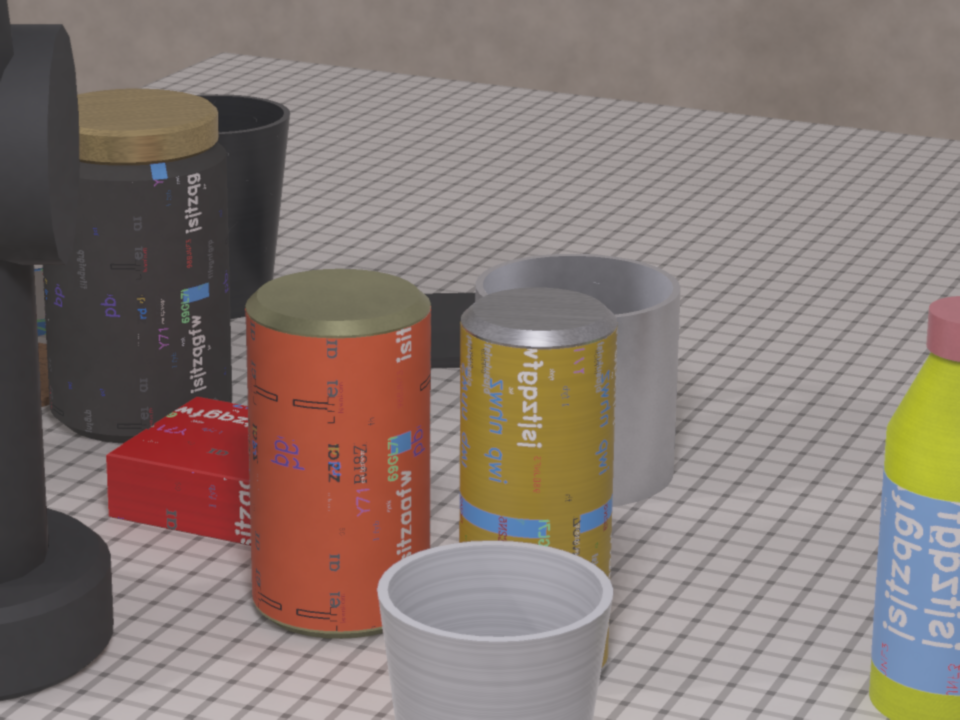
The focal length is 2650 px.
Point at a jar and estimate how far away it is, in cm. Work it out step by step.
Position in the image: (142, 267)
Endpoints: (43, 268), (228, 263)
Apparent size = √((228 - 43)² + (268 - 263)²) = 185 px
Physical size ≈ 7.8 cm
Distance from the camera = focal length × physical size / apparent size = 2650 × 7.8 / 185 = 111.7 cm
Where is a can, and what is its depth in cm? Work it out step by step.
Position in the image: (336, 444)
Endpoints: (338, 269), (338, 638)
Apparent size = 638 - 269 = 369 px
Physical size ≈ 13.4 cm
Distance from the camera = focal length × physical size / apparent size = 2650 × 13.4 / 369 = 96.2 cm
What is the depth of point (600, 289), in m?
1.122
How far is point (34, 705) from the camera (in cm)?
90.8
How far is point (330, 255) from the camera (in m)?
1.380
